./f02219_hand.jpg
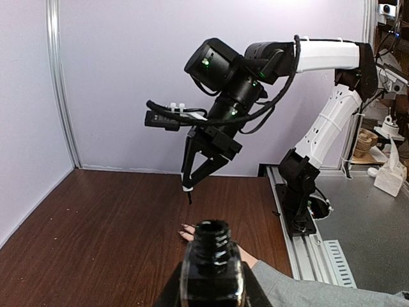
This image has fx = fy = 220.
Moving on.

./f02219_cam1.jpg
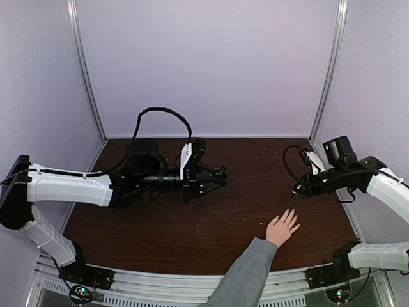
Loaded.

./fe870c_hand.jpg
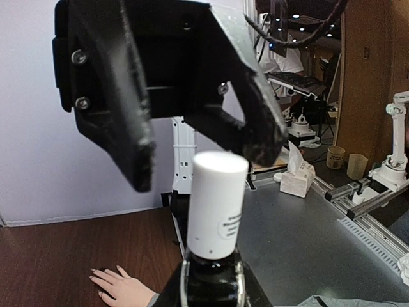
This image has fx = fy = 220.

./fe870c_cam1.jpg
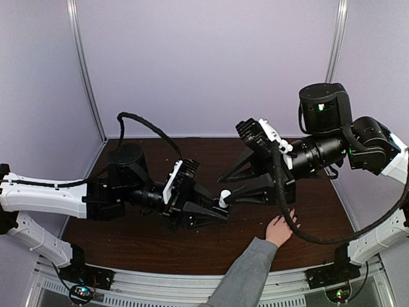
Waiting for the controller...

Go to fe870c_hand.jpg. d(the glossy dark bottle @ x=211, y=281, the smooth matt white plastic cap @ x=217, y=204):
2.7 cm.
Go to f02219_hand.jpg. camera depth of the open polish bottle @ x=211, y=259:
6.4 cm.
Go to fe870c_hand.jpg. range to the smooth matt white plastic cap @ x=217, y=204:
5.4 cm.
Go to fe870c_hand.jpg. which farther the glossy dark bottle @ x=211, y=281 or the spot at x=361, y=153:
The spot at x=361, y=153.
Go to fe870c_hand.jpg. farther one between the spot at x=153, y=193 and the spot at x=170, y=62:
The spot at x=153, y=193.
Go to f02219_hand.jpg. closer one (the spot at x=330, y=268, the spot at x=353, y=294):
The spot at x=353, y=294.
